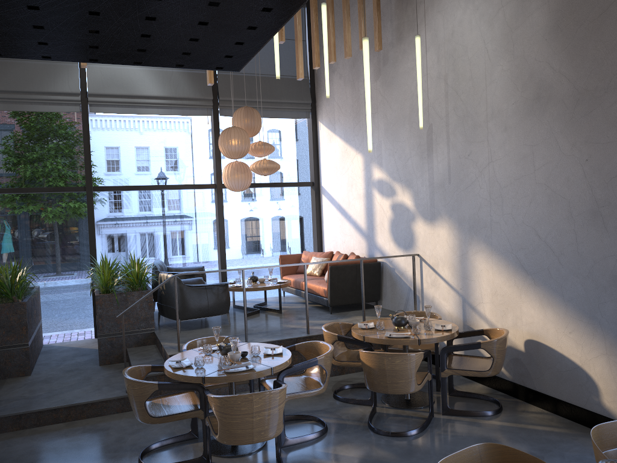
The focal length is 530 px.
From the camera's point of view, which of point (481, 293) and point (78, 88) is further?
point (78, 88)

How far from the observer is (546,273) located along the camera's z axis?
5.03m

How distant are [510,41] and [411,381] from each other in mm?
3434

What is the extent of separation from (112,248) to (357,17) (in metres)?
20.0

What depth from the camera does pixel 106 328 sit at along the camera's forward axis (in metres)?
6.78

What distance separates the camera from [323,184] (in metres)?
9.68

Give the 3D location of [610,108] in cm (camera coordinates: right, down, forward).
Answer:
(244, -99, 433)

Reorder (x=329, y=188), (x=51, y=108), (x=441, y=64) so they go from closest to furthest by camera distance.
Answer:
(x=441, y=64) < (x=51, y=108) < (x=329, y=188)

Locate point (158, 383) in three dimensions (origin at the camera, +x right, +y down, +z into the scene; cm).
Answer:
(-117, 118, 415)

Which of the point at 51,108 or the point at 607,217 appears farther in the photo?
the point at 51,108

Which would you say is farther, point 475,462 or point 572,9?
point 572,9

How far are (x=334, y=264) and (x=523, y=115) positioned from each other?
3.33m

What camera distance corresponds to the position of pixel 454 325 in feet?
18.1

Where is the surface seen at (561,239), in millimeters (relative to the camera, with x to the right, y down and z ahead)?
(2293, 74, 4847)

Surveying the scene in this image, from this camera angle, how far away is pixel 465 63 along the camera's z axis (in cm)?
593

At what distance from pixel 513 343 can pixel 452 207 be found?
66.8 inches

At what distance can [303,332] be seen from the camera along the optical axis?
6514 millimetres

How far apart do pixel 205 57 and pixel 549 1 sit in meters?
4.73

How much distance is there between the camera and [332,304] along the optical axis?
758cm

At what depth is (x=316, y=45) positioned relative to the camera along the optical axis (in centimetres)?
680

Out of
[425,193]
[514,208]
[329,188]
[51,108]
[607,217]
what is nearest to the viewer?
[607,217]

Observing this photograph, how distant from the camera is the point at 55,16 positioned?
867 millimetres

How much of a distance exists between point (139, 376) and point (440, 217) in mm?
3876
